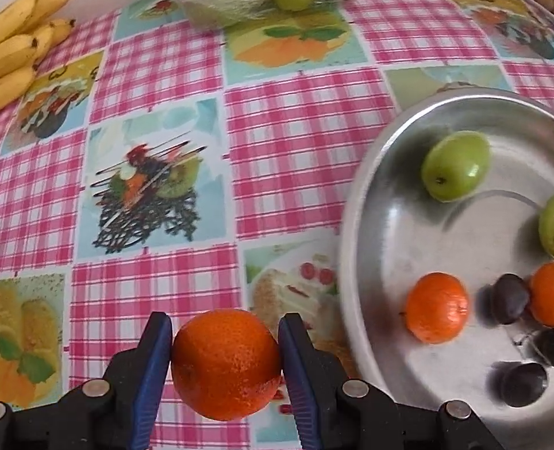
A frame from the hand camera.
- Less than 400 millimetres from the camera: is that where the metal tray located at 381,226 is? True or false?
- True.
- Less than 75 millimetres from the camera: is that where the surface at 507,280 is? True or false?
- False.
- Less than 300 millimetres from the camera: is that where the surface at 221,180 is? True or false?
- True.
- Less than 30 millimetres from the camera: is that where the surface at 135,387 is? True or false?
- False.
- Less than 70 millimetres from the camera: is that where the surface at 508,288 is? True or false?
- False.
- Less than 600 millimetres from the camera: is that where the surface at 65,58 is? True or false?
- True.
